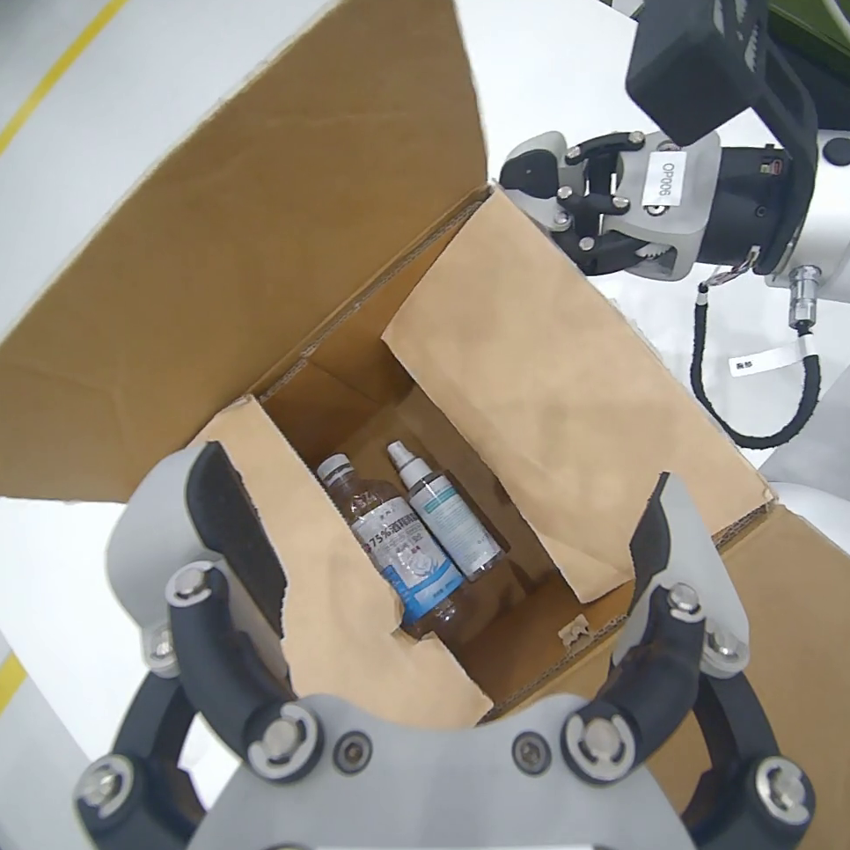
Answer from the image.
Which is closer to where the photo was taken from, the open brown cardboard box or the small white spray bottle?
the open brown cardboard box
